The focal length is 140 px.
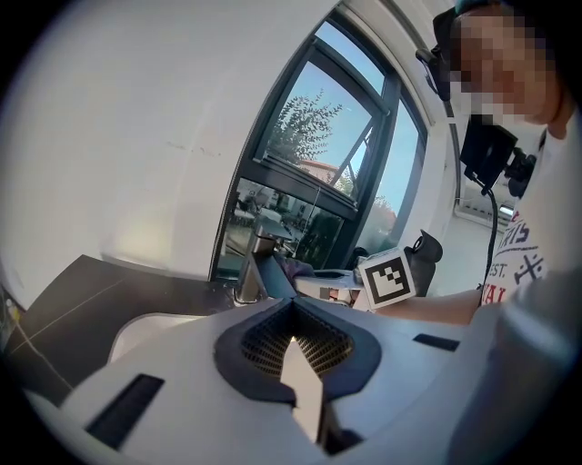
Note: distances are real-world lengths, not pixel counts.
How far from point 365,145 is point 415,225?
103.0 centimetres

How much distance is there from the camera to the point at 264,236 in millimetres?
234

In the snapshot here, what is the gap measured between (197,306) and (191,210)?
192mm

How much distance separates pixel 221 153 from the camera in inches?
9.27

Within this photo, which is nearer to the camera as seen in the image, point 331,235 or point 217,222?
point 217,222

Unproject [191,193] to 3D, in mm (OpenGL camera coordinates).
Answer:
(-201, 77, -236)

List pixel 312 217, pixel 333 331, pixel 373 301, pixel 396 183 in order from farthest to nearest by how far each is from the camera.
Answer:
1. pixel 396 183
2. pixel 312 217
3. pixel 373 301
4. pixel 333 331

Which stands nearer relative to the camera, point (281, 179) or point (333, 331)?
point (333, 331)

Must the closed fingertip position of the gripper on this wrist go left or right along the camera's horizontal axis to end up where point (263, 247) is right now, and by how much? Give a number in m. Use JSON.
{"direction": "left", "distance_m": 0.058}

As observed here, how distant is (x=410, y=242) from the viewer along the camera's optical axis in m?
1.189

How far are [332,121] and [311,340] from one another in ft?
3.062

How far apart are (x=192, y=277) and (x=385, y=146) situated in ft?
3.984

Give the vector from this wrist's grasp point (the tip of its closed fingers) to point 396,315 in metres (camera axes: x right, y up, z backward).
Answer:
(0.154, -0.076, -0.051)

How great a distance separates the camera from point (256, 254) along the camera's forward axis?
0.238m

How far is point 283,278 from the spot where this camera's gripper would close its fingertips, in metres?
0.102

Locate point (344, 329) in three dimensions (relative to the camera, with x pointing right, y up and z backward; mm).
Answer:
(27, -51, -60)

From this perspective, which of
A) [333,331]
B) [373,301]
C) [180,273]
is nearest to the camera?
[333,331]

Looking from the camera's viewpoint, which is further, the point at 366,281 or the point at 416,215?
the point at 416,215

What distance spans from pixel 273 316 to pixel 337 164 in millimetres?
859

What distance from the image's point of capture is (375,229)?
1233 mm

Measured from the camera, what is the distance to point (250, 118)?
233mm

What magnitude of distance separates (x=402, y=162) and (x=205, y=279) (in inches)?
67.52

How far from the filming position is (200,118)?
19.3 cm

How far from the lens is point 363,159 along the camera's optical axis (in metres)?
0.821

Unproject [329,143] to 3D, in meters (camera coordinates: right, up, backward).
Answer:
(0.216, 0.499, -0.684)

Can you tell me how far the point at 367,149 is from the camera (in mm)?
812

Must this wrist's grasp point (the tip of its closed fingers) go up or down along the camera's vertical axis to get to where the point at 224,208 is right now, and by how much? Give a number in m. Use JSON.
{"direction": "up", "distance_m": 0.107}
